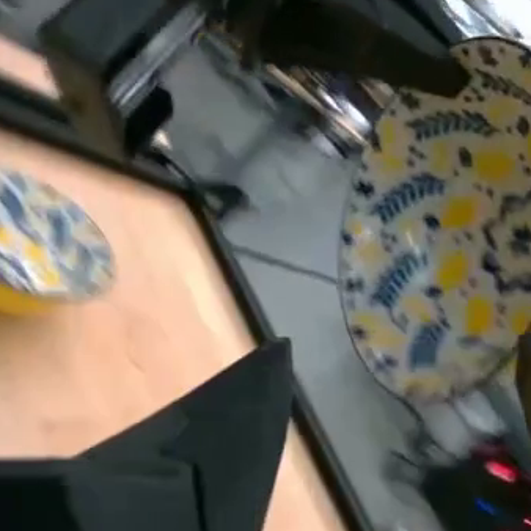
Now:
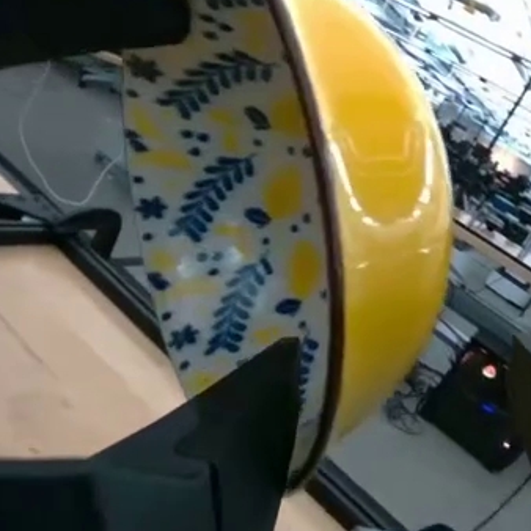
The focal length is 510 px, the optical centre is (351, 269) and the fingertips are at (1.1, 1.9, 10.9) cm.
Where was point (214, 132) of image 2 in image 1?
[430, 155]
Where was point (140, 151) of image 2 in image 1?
[375, 149]
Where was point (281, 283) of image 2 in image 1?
[432, 275]
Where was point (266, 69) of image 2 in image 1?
[489, 131]
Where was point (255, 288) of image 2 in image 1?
[412, 271]
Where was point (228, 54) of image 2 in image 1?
[470, 112]
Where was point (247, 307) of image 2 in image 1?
[403, 282]
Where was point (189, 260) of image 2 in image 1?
[374, 233]
